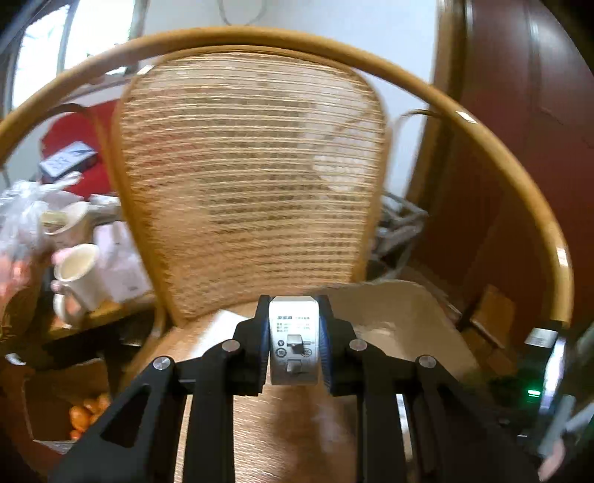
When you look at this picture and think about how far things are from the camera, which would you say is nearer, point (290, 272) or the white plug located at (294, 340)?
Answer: the white plug located at (294, 340)
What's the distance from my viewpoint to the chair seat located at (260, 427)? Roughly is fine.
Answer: about 8 inches
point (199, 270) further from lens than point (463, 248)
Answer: nope
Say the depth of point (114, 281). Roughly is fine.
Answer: about 11 inches
